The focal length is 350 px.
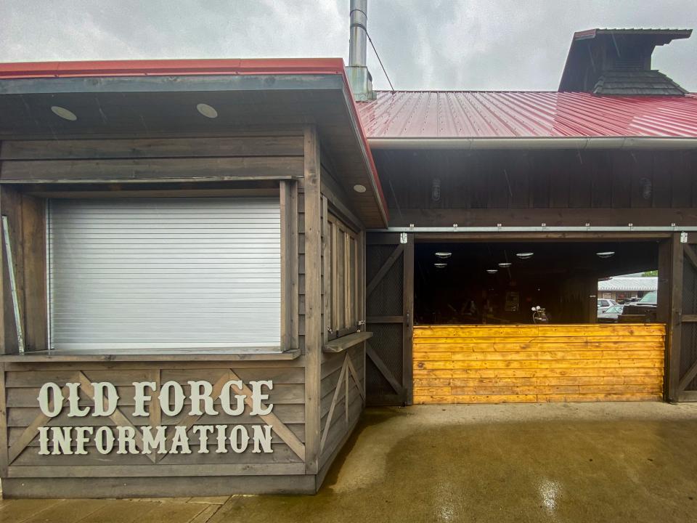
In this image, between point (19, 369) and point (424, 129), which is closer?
point (19, 369)

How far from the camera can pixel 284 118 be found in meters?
2.52

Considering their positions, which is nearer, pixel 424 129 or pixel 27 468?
pixel 27 468

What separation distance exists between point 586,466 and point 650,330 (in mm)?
2892

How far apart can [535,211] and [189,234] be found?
4420 millimetres

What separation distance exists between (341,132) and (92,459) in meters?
3.08

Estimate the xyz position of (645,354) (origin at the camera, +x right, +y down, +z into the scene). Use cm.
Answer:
(413, 129, 484)

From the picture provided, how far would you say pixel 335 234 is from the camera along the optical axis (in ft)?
11.1

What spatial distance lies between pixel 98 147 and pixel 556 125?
196 inches

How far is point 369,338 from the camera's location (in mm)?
4672

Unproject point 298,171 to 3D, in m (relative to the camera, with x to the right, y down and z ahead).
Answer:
(-0.38, -0.68, 2.65)

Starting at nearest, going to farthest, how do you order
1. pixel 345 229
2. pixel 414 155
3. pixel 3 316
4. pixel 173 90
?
1. pixel 173 90
2. pixel 3 316
3. pixel 345 229
4. pixel 414 155

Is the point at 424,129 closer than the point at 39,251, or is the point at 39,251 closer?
the point at 39,251

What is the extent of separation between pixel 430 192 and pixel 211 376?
3.63 meters

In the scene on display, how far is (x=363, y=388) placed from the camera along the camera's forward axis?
4605 millimetres

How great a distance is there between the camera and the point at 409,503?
2.54 m

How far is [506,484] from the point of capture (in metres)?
2.78

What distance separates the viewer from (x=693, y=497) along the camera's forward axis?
2.62 metres

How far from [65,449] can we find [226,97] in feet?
9.23

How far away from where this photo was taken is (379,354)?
4855 mm

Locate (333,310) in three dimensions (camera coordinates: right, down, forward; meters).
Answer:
(-0.14, 0.47, 3.31)

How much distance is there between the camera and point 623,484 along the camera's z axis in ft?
9.18

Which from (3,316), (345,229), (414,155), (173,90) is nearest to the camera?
(173,90)
